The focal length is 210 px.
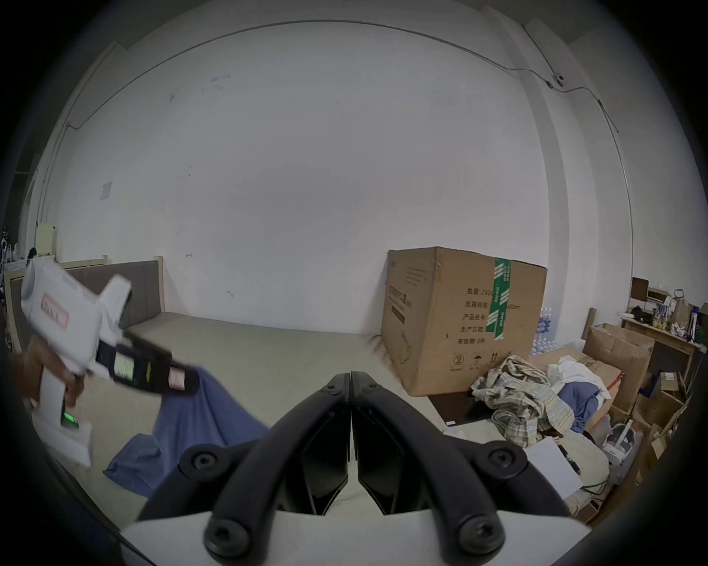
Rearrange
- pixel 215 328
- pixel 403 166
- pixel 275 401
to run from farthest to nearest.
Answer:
1. pixel 403 166
2. pixel 215 328
3. pixel 275 401

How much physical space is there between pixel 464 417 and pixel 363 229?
1.002 metres

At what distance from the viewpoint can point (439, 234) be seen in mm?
1168

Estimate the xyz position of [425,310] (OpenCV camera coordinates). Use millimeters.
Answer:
(220, 84, 620)

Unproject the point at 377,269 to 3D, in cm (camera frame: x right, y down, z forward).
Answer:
(12.9, -7.7, 117.6)

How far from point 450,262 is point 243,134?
4.614ft

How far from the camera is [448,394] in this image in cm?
63.5

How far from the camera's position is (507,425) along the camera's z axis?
0.405 meters

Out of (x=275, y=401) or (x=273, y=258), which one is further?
(x=273, y=258)

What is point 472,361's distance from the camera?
62.3 cm

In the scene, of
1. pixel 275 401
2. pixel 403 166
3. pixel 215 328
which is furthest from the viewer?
pixel 403 166

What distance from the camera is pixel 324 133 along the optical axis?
1.043 metres

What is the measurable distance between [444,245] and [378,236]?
0.408 m

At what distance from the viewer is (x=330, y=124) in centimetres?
103.5

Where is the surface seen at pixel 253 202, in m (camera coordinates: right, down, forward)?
(-0.584, -0.475, 1.075)

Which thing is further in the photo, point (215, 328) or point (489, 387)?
point (215, 328)

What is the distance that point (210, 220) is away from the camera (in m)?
1.067

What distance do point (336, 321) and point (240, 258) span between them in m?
0.679

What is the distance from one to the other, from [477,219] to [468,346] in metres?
0.932

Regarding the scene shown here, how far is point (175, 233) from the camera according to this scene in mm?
1053

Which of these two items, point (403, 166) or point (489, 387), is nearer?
point (489, 387)

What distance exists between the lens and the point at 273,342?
3.102 feet

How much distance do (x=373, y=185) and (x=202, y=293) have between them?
124.7cm
